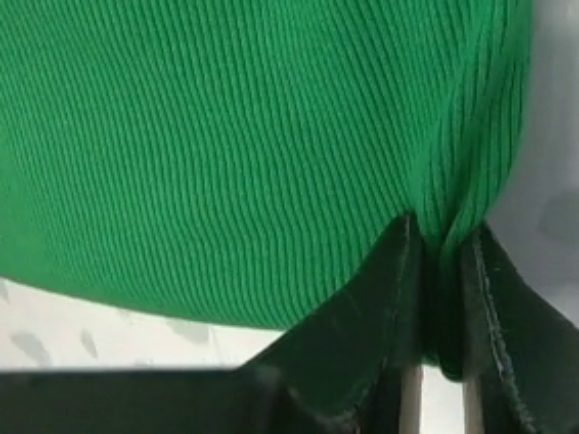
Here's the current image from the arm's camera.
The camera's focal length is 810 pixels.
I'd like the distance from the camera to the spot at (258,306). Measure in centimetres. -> 17.9
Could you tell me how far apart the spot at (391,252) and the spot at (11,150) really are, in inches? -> 4.3
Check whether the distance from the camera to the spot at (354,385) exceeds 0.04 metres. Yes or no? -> Yes
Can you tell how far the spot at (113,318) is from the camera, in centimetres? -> 22.9
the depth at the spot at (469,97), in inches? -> 5.0
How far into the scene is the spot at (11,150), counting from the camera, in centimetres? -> 19.8
